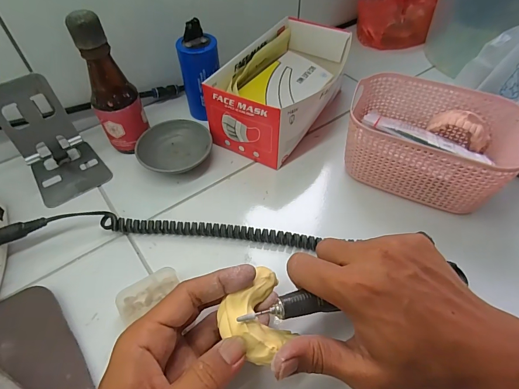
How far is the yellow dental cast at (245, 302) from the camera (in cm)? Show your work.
Edge pixels: (275, 274), (221, 337)
Actual size ≈ 6.2 cm
Size in pixels = √((275 - 221)² + (337 - 274)²) = 83 px
Focal length ≈ 330 px
Distance = focal length · actual size / size in pixels = 330 · 6.2 / 83 = 24.7 cm
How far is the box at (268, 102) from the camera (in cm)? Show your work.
Edge pixels: (321, 25), (225, 148)
Actual size ≈ 20.8 cm
Size in pixels = √((321 - 225)² + (148 - 25)²) = 156 px
Distance = focal length · actual size / size in pixels = 330 · 20.8 / 156 = 44.0 cm
